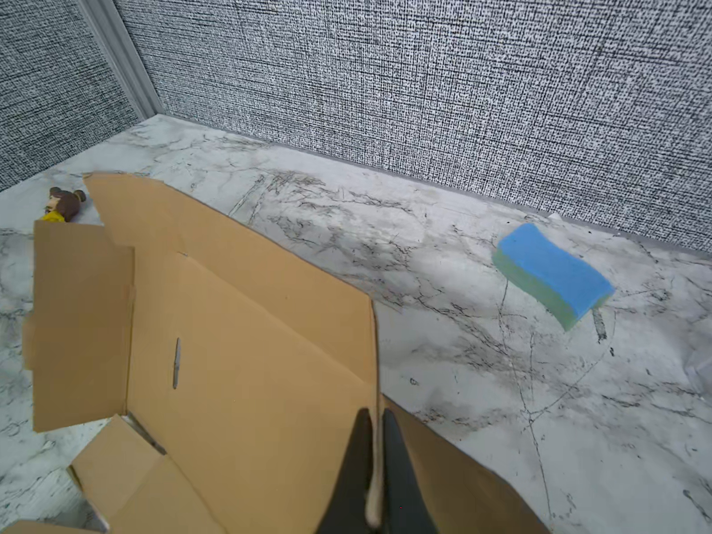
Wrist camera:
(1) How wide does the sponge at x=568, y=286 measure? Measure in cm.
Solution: 5.9 centimeters
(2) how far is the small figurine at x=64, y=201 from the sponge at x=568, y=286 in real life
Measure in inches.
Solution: 24.7 inches
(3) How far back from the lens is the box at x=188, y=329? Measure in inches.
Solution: 7.2 inches
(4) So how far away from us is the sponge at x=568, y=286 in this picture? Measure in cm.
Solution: 30.4 centimeters
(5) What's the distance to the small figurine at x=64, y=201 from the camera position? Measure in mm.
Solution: 398 millimeters
